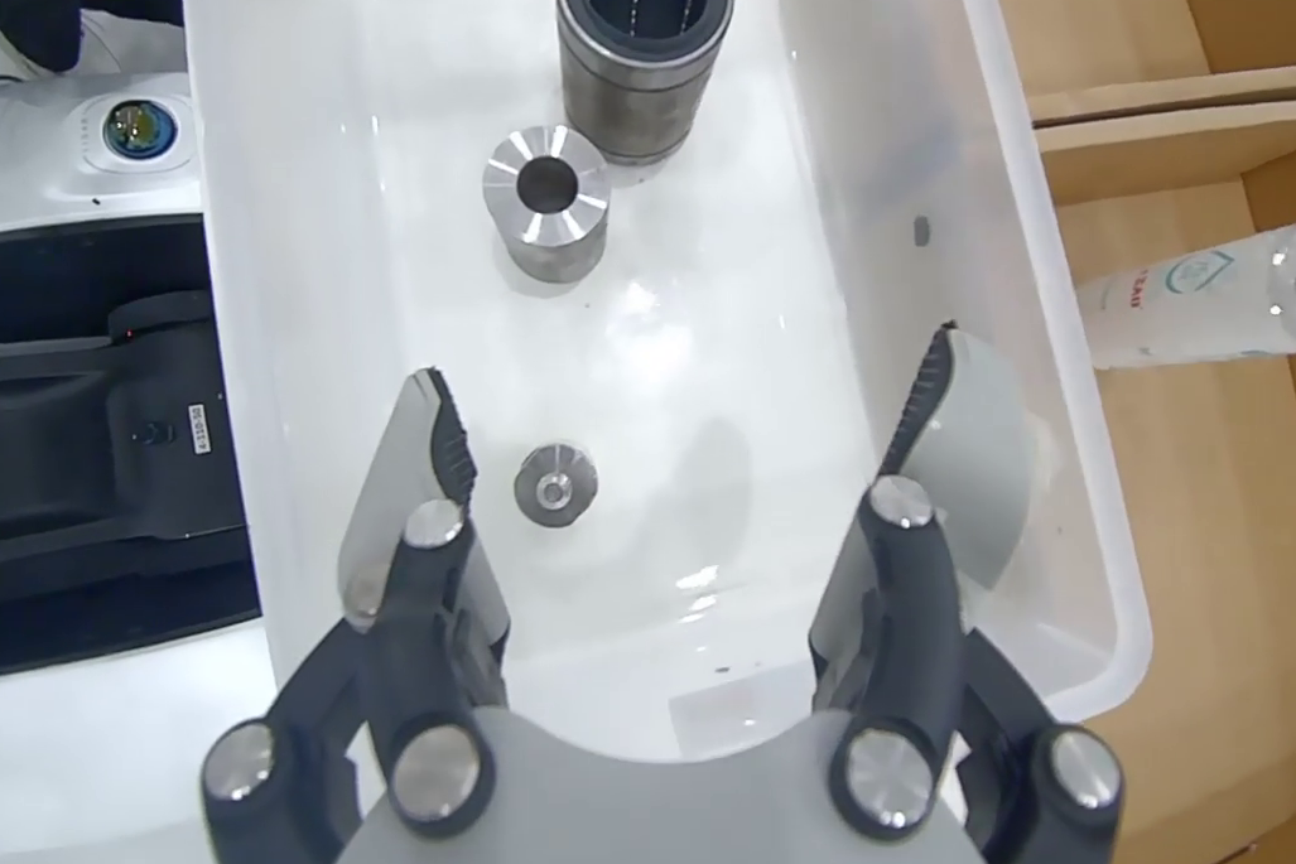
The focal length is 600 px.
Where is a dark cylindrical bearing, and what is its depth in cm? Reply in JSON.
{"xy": [646, 48], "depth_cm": 16.7}
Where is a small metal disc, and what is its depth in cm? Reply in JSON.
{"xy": [553, 481], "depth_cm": 17.6}
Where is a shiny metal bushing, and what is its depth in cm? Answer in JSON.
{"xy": [547, 201], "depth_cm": 19.2}
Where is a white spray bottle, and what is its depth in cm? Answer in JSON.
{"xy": [1267, 288], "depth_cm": 16.8}
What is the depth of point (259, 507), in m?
0.12
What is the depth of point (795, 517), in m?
0.23
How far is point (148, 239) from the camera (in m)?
0.44
